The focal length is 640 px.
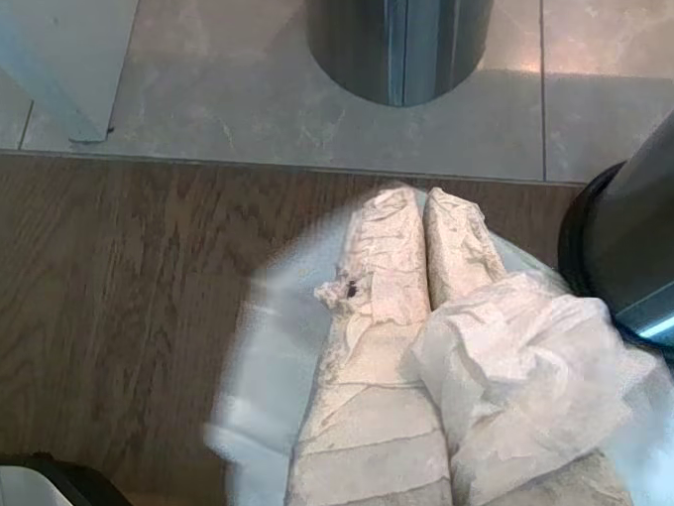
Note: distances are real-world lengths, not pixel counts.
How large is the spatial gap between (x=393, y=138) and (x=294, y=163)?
0.122 m

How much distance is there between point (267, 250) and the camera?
729mm

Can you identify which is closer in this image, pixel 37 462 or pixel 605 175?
pixel 37 462

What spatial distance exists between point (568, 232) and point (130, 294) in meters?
0.492

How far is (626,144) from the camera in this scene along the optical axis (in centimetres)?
74.3

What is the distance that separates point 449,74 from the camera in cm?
74.7

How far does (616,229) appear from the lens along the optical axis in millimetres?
582

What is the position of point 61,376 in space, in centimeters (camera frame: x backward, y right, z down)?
(-70.1, -29.5, 13.3)

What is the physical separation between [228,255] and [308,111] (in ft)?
0.662

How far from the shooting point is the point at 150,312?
2.351 ft

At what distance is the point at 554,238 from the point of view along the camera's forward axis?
0.713m

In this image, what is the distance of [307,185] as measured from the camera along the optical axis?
2.467ft

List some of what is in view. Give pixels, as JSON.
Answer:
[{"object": "trash bag", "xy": [521, 374]}]

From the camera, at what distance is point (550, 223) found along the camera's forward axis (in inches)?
28.32

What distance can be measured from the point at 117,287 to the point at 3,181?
0.203 metres

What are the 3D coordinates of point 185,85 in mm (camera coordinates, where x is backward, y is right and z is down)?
(-804, -188, -208)

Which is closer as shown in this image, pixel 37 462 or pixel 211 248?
pixel 37 462

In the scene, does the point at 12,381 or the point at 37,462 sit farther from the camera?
the point at 12,381
